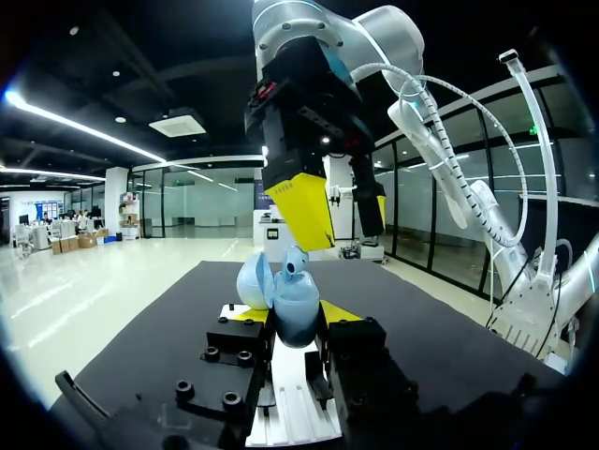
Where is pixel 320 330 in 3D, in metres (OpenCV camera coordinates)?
(0.010, 0.055, 0.097)

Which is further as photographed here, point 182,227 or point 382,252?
point 182,227

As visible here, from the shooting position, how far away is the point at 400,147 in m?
3.104

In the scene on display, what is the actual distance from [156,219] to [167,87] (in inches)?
151.33

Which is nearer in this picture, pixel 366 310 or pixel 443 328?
pixel 443 328

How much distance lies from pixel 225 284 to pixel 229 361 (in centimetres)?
49.2

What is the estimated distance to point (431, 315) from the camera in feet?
1.023

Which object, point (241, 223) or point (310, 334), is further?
point (241, 223)

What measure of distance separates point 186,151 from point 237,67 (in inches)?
131.26

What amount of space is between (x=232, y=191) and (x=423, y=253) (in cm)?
440.6

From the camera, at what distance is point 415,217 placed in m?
2.838

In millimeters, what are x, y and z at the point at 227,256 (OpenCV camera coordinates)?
(-1241, 469, 3109)

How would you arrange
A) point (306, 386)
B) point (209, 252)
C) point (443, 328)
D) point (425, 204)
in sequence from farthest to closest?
1. point (209, 252)
2. point (425, 204)
3. point (443, 328)
4. point (306, 386)

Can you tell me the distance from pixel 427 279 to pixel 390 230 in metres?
1.469

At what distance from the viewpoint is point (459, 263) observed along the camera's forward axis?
6.254 ft

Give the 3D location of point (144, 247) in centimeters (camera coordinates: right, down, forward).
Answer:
(-358.3, 42.7, 341.5)

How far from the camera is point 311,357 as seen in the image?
0.187 metres

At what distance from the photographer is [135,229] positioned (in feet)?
12.917

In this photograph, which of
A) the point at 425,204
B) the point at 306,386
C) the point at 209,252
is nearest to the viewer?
the point at 306,386

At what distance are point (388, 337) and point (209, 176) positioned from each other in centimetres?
532.4

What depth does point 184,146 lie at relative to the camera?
4.019m

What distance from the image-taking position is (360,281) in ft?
1.759

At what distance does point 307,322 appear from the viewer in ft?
0.319
